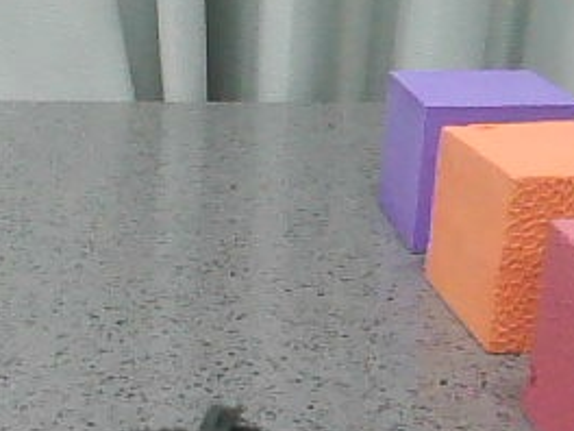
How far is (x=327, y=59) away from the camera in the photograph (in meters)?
0.68

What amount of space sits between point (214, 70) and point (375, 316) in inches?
13.36

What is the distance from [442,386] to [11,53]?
391 mm

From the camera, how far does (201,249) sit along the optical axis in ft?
1.39

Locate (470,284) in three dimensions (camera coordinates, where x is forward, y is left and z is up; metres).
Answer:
(0.361, -0.061, -0.023)

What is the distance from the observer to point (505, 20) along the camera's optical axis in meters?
0.69

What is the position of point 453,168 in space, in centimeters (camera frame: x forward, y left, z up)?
(37.3, -5.7, 1.6)

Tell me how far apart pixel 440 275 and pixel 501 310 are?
4.6 cm

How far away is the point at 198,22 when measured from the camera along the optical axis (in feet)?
2.10

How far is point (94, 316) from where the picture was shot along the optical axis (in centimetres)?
35.9

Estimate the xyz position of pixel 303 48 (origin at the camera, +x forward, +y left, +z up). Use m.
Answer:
(0.659, -0.009, 0.102)

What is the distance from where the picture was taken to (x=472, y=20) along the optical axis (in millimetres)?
656

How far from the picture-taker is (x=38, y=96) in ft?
2.07

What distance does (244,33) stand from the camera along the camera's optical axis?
26.11 inches

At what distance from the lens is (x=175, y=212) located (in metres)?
0.46
